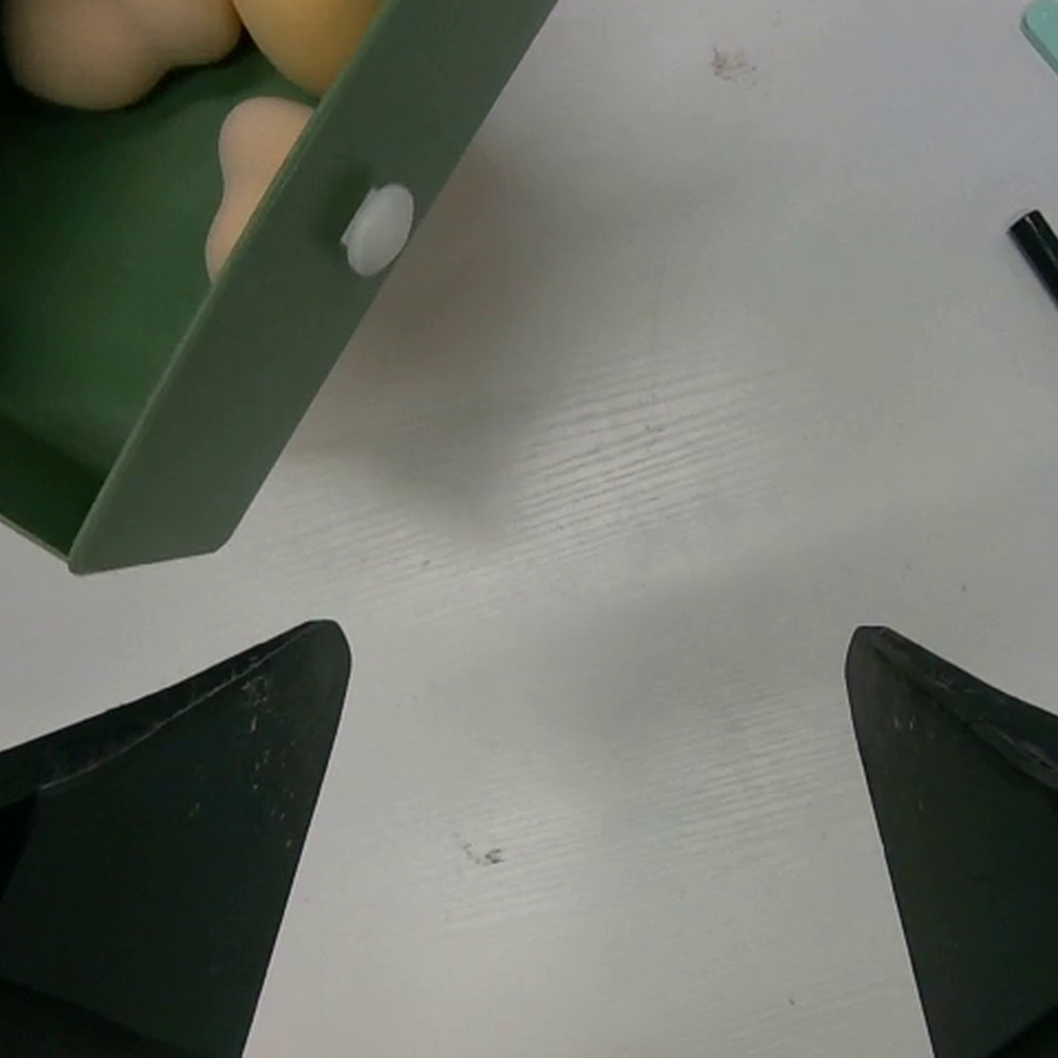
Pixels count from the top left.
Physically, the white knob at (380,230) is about 2 centimeters in length.
